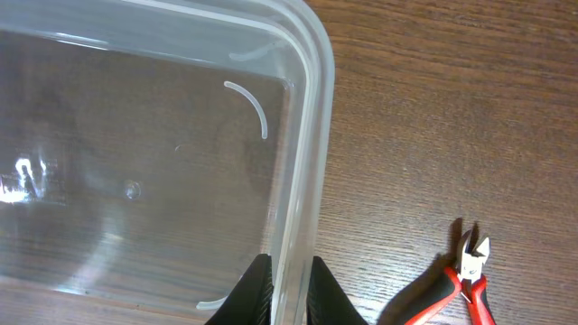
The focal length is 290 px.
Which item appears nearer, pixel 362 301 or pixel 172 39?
pixel 172 39

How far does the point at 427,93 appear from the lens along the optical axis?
0.167m

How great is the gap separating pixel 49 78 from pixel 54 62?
0.010 metres

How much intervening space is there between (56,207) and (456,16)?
10.39 inches

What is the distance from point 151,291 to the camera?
0.193 metres

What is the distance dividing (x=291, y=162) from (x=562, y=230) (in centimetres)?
17.3

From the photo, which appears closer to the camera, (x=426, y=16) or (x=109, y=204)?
(x=426, y=16)

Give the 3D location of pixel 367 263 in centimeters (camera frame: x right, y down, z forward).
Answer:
(5.1, 6.5, 18.6)

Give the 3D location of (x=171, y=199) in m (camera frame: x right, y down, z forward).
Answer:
(-0.071, 0.023, 0.181)

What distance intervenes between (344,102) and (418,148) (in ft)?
0.170

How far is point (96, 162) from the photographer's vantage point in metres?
0.178

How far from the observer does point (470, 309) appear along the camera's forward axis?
0.184m

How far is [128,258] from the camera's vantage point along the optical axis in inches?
7.47

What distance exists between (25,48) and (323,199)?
0.635 ft

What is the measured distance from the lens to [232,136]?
0.173 meters

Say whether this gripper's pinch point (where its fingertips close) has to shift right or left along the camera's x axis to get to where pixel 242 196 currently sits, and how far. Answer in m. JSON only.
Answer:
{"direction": "left", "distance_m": 0.027}

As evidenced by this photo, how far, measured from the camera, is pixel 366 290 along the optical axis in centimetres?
19.0

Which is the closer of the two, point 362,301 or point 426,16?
point 426,16

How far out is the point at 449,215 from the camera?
17.9 cm

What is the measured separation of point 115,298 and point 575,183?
0.300 m

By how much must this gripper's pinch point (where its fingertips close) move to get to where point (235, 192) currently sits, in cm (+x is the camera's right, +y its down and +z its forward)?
(-3.1, -1.6, 8.5)

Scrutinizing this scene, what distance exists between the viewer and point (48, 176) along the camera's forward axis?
180 millimetres

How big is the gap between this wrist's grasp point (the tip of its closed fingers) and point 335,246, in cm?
9.7

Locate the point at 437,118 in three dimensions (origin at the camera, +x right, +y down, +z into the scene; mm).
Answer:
(88, -25, 169)

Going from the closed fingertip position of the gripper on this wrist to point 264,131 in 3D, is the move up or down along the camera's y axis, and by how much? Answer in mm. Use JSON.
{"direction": "up", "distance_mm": 53}
